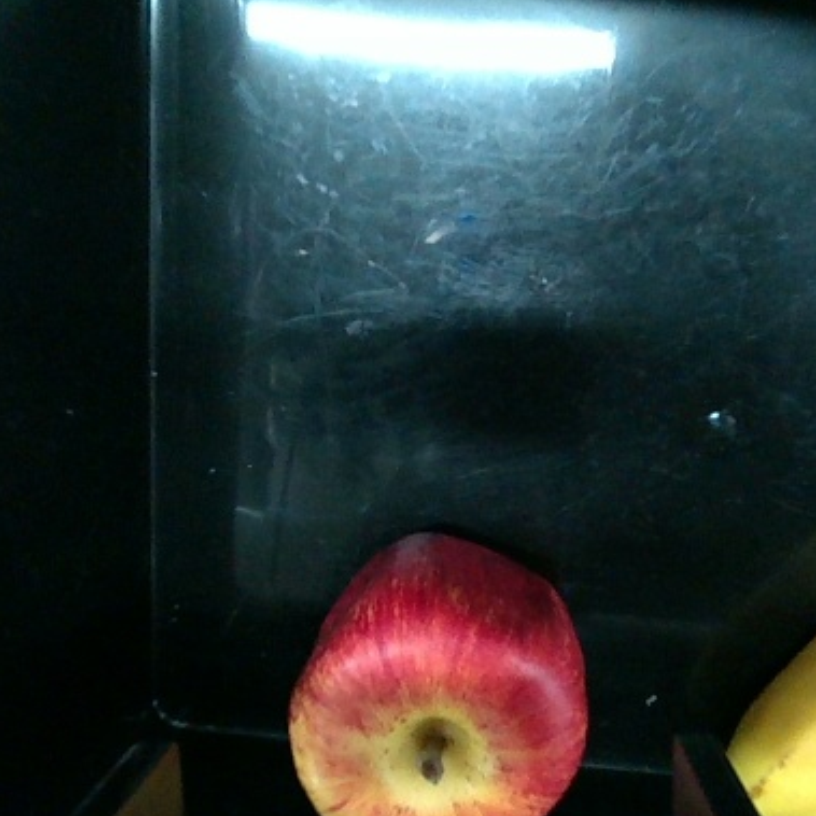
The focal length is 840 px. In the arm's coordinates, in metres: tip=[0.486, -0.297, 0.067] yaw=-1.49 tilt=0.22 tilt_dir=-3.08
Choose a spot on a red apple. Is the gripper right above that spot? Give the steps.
Red apple: at (438, 700)
Where the gripper would land: (435, 721)
Offset right in the picture: about 0.000 m
Offset up in the picture: about 0.005 m
Picture right, in the arm's axes = (cos(yaw), sin(yaw)) = (cos(-1.49), sin(-1.49)) = (0.081, -0.997)
Picture up, in the arm's axes = (-sin(yaw), cos(yaw)) = (0.997, 0.081)
Move = offset right * picture right + offset up * picture up = 0.000 * (0.081, -0.997) + 0.005 * (0.997, 0.081) = (0.005, 0.000) m
Target = tip + move = (0.486, -0.297) + (0.005, 0.000) = (0.491, -0.297) m
Length of the move = sqrt(0.005^2 + 0.000^2) = 0.005 m
Lined up (within 0.02 m)? 0.005 < 0.02, so yes
